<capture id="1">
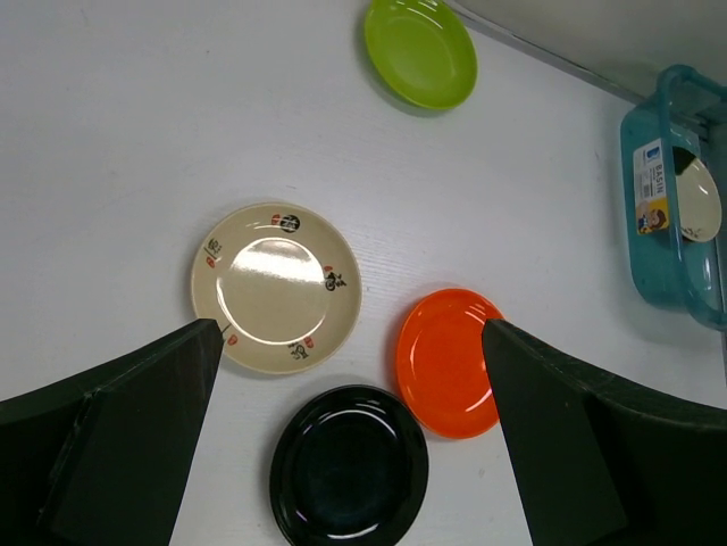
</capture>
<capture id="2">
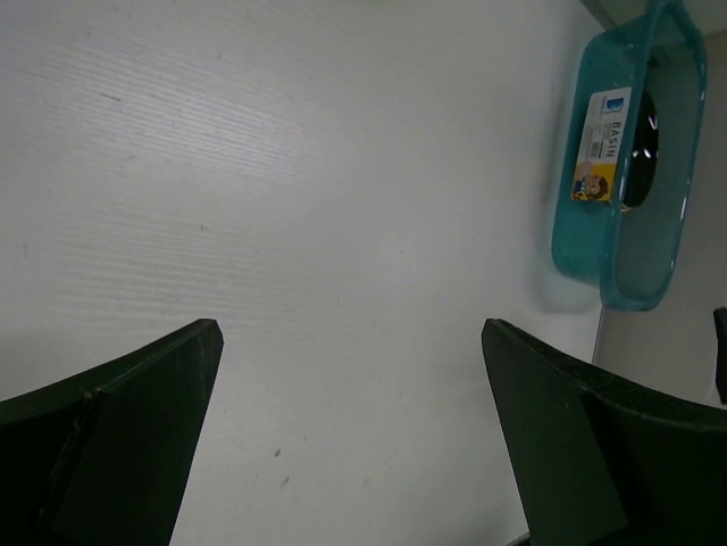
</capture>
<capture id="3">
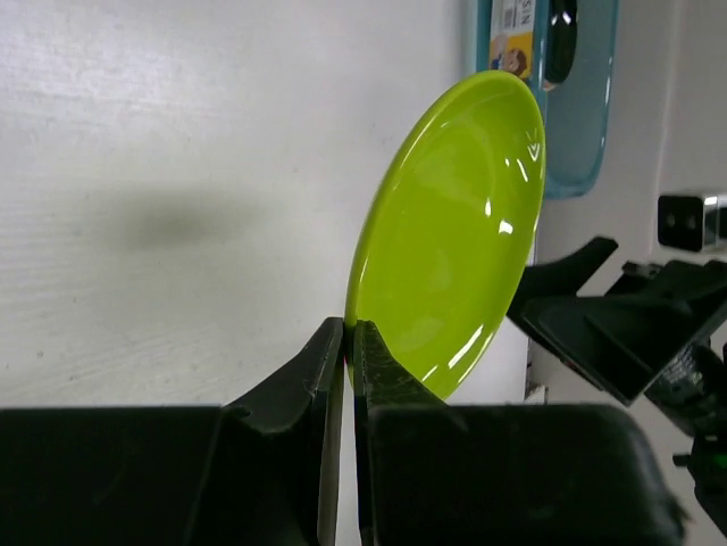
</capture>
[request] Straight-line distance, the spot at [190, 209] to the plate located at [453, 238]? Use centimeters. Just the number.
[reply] 15.9
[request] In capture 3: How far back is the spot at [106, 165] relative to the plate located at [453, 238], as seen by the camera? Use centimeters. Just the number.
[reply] 3.2
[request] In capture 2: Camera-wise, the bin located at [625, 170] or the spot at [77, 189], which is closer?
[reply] spot at [77, 189]
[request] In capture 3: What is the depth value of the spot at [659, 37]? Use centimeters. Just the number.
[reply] 58.5
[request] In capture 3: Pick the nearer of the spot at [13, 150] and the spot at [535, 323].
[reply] spot at [13, 150]
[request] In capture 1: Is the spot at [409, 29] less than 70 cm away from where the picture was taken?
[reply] Yes
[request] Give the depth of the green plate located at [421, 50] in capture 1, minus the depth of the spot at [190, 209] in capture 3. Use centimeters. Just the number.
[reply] 25.5
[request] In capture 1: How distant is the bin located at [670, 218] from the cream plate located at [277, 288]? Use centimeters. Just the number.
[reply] 49.0
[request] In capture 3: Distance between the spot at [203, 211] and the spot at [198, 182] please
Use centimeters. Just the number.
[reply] 1.7
